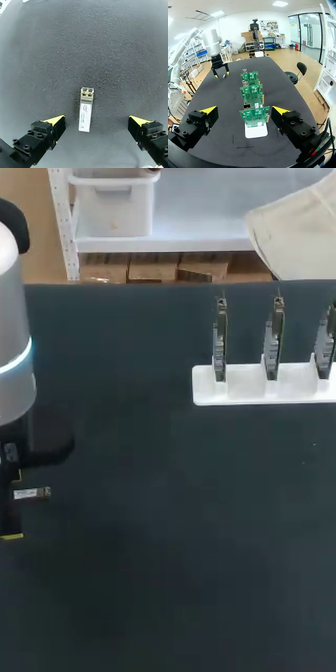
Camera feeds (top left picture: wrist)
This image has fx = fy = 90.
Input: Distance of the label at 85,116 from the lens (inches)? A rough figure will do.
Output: Roughly 4 in
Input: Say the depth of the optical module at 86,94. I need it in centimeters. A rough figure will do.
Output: Roughly 9 cm
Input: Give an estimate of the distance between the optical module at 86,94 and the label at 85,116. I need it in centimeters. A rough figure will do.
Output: Roughly 3 cm
